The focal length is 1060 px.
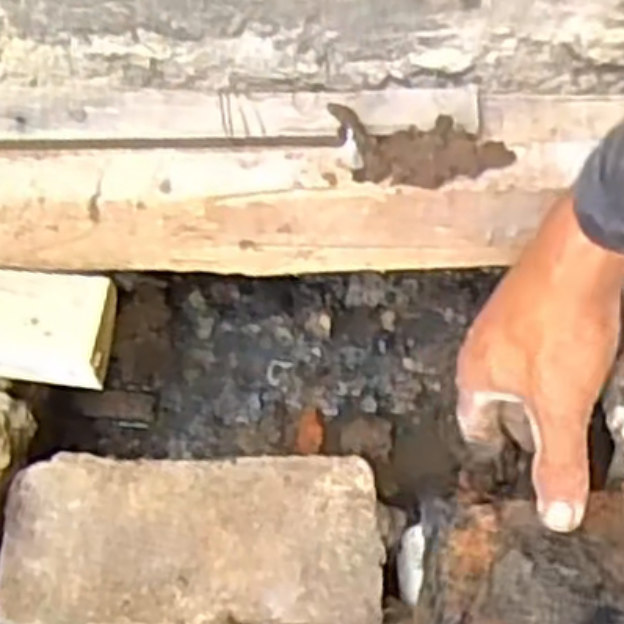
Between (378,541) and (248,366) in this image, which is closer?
(378,541)

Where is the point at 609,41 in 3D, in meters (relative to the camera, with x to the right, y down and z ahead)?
(0.177, -0.161, 0.657)

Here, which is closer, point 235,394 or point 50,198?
point 50,198

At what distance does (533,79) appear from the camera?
2.242 feet

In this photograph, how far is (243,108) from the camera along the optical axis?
0.636 metres

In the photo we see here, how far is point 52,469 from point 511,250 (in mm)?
297

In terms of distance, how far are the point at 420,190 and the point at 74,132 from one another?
21.0cm

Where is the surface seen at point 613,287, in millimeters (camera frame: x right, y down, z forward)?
(134, -10, 478)

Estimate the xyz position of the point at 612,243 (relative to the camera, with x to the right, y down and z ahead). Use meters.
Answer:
(0.127, -0.029, 0.460)

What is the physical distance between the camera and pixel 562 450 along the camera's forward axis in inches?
20.47

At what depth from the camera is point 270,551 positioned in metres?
0.581

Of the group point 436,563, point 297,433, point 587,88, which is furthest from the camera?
point 297,433

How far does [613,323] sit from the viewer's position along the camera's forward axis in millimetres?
493

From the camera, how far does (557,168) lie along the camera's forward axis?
0.601 meters

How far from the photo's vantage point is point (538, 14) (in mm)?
645

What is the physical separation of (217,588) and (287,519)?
5.6 cm

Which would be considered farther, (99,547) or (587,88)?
(587,88)

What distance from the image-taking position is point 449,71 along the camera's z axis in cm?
67.8

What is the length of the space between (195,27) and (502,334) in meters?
0.279

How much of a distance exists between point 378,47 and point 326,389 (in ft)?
0.875

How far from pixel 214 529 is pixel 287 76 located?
11.38 inches

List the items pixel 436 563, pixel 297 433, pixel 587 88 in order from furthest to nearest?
1. pixel 297 433
2. pixel 587 88
3. pixel 436 563

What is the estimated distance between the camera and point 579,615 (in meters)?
0.529
